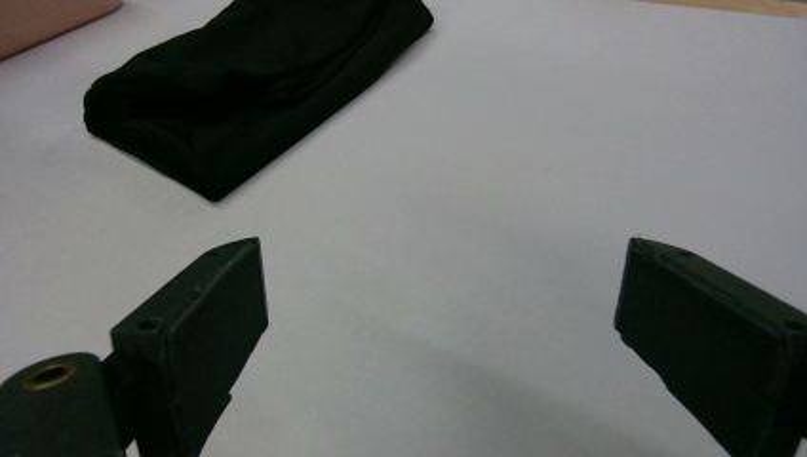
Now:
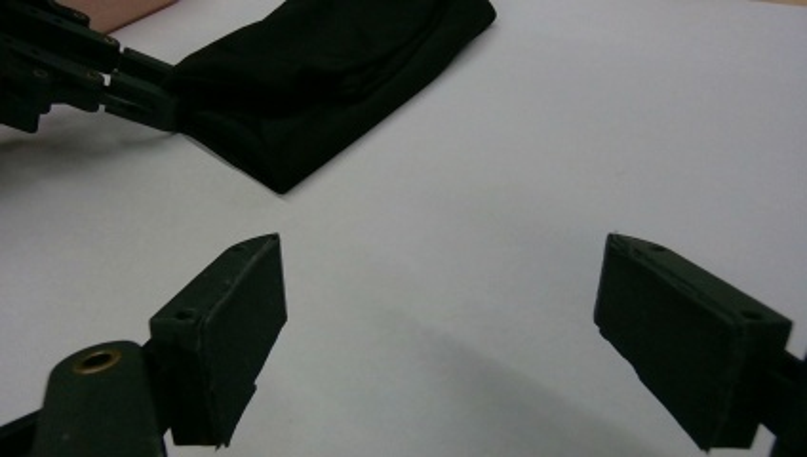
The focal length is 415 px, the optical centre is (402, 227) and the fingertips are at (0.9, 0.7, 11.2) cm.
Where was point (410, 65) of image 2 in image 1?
[346, 70]
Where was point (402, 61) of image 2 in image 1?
[338, 66]
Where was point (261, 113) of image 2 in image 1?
[193, 121]
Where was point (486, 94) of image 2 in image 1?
[423, 96]
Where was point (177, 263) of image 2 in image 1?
[104, 276]
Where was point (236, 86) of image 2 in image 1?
[165, 95]
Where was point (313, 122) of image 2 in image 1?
[246, 129]
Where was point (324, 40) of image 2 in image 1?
[258, 47]
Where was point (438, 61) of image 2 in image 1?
[376, 66]
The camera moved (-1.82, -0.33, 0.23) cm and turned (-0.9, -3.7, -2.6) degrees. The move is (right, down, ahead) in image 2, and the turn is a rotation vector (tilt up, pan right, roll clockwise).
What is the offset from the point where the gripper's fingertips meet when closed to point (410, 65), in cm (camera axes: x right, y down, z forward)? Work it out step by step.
Match in image 1: (346, 70)
Lens distortion: small
With the camera's turn undone = (346, 70) rotated by (0.9, 3.7, 2.6) degrees = (380, 62)
Disparity in x = 380 - 410 = -30 px
Pixels from centre = 380 - 402 = -22 px
Depth = (focal length × move right - pixels from centre × move ahead) / disparity = (415 × (-1.82) - (-22) × 0.23) / (-30) = (-755.3 - (-5.06)) / (-30) = -750.24 / (-30) = 25.0 cm
Right of the camera = (x - centre x) × depth / focal length = (410 - 402) × 25.0 / 415 = 0.5 cm
Down from the camera = (y - centre y) × depth / focal length = (65 - 227) × 25.0 / 415 = -9.8 cm
Offset = (right, down, depth) - fingertips = (0.5, -9.8, 25.0) - (0.9, 0.7, 11.2) = (-0.4, -10.5, 13.8) cm
Between the fingers? no
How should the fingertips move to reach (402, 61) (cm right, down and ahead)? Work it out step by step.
Match in image 1: (338, 66)
Lens distortion: small
With the camera's turn undone = (338, 66) rotated by (0.9, 3.7, 2.6) degrees = (372, 58)
Disparity in x = 372 - 402 = -30 px
Pixels from centre = 372 - 402 = -30 px
Depth = (focal length × move right - pixels from centre × move ahead) / disparity = (415 × (-1.82) - (-30) × 0.23) / (-30) = (-755.3 - (-6.9)) / (-30) = -748.4 / (-30) = 24.9 cm
Right of the camera = (x - centre x) × depth / focal length = (402 - 402) × 24.9 / 415 = 0.0 cm
Down from the camera = (y - centre y) × depth / focal length = (61 - 227) × 24.9 / 415 = -10.0 cm
Offset = (right, down, depth) - fingertips = (0.0, -10.0, 24.9) - (0.9, 0.7, 11.2) = (-0.9, -10.7, 13.7) cm
Between the fingers? no
